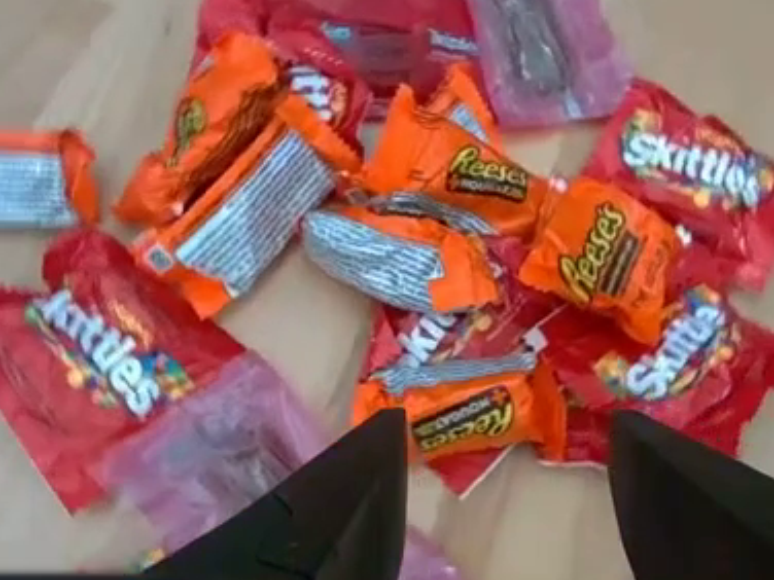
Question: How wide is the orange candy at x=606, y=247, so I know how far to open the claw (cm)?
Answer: roughly 4.9 cm

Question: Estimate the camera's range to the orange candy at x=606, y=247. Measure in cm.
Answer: Somewhere near 24.2 cm.

